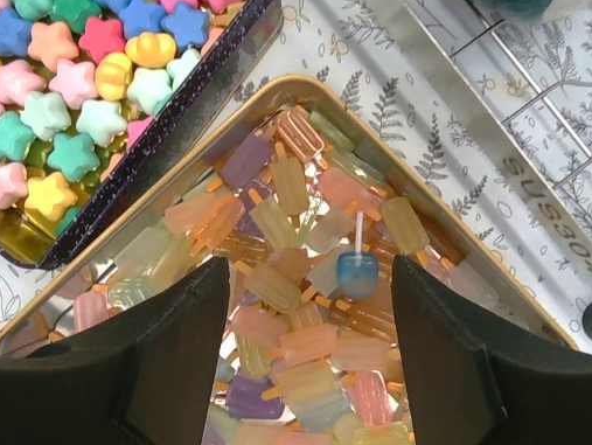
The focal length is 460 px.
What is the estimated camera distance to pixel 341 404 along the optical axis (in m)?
0.223

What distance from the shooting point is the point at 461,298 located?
105 millimetres

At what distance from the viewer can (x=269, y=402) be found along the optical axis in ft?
0.739

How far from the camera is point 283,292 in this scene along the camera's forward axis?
224mm

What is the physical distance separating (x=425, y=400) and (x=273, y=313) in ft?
0.417

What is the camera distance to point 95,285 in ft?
0.730

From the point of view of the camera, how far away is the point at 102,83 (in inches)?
8.66

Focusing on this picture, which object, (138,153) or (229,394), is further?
(229,394)

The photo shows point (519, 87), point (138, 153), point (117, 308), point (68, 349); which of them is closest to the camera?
point (68, 349)

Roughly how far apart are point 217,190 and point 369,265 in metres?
0.082

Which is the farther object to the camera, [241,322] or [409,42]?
[241,322]

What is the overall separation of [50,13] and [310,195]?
15.5 cm

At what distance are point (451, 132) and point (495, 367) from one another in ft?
0.649

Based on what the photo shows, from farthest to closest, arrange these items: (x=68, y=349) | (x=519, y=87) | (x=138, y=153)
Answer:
(x=519, y=87) → (x=138, y=153) → (x=68, y=349)

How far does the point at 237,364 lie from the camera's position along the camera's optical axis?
226 millimetres

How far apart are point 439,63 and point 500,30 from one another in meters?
0.091

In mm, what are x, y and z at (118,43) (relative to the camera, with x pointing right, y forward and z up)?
(-87, 224, 87)

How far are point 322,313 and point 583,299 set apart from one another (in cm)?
14.1

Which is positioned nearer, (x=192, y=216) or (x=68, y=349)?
(x=68, y=349)

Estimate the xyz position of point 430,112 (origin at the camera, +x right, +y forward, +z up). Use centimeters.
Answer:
(7.2, 24.2, 5.9)

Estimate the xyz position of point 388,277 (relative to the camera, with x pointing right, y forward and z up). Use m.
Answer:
(0.045, 0.222, -0.027)

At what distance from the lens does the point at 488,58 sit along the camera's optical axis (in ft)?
0.797

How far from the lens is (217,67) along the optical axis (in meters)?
0.198
